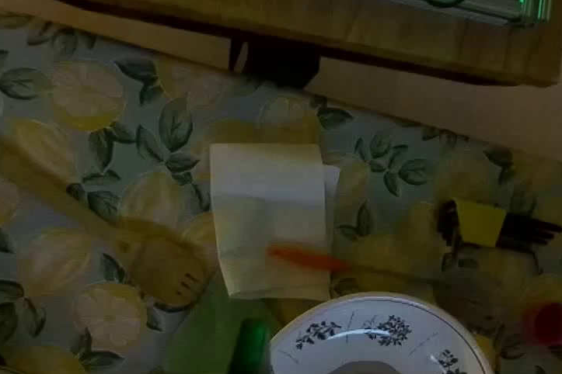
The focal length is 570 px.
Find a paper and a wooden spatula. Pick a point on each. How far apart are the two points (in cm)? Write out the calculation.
Paper: at (274, 182), depth ≈ 66.1 cm
Wooden spatula: at (164, 266), depth ≈ 64.5 cm
Gap in the image plane ≈ 15.7 cm
Depth gap = 66.1 - 64.5 = 1.6 cm
Straight-line distance = √(gap in the image plane² + depth gap²) = √(15.7² + 1.6²) = 15.8 cm
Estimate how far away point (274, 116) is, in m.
0.66
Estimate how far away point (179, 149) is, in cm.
64.1
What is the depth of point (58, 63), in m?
0.60
